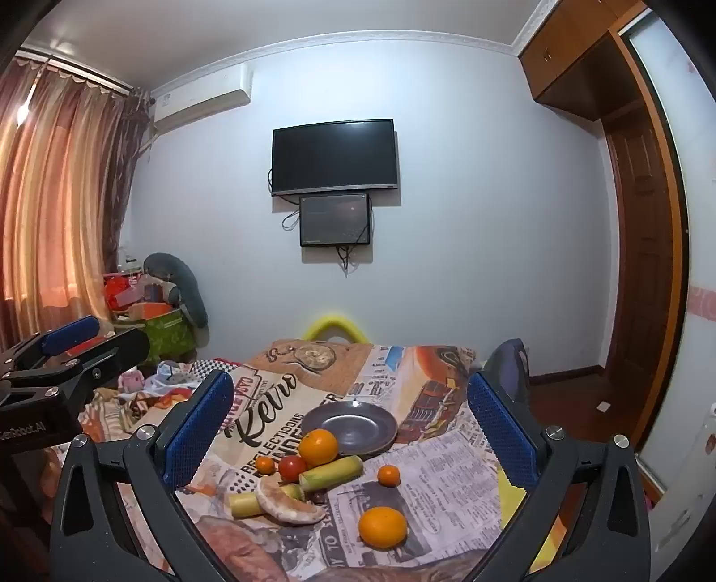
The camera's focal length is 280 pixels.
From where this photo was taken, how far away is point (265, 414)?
Around 22.1 in.
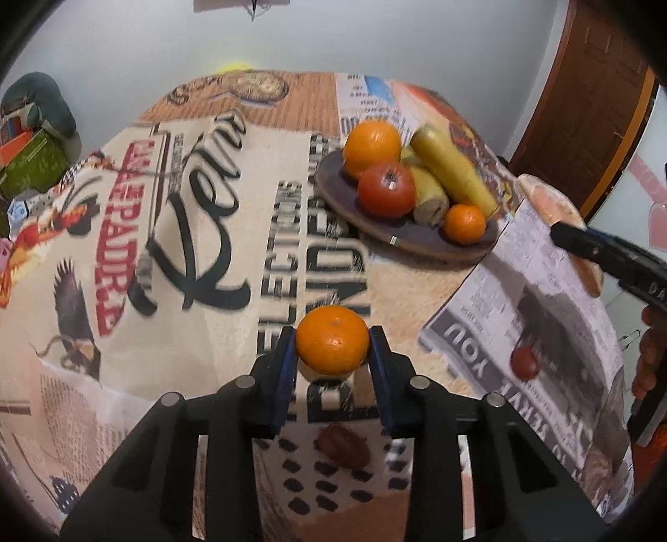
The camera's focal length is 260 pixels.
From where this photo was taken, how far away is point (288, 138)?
Around 11.6 in.
